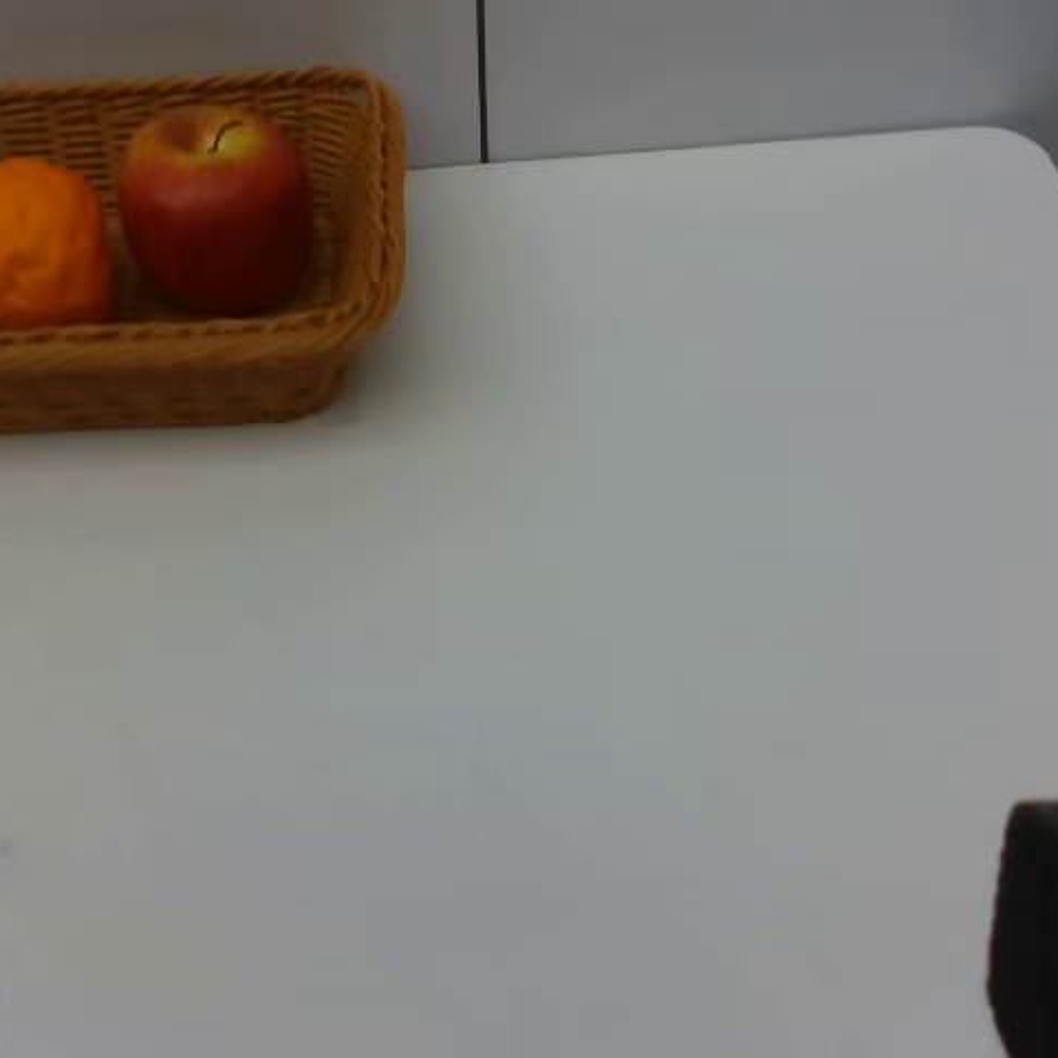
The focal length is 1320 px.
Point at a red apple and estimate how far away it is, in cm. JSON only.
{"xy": [212, 181], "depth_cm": 53.1}
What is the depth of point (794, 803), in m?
0.42
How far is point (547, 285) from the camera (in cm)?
60.8
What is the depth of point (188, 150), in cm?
53.5
